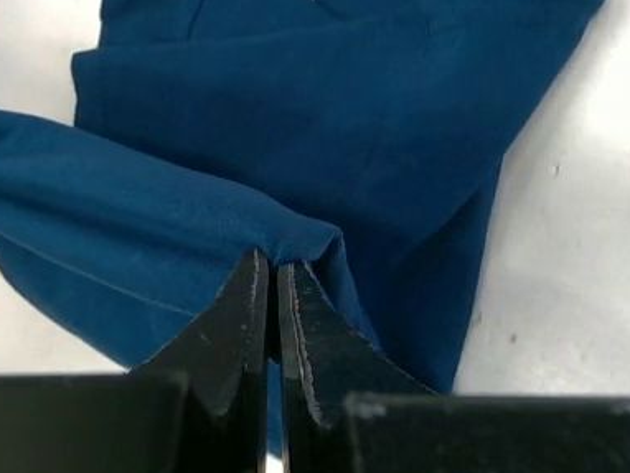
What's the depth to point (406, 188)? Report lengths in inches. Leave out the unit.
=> 10.1
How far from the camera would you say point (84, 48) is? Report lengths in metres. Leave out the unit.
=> 0.348
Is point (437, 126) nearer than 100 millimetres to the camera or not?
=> No.
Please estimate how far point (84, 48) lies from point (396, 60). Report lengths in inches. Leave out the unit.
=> 7.3
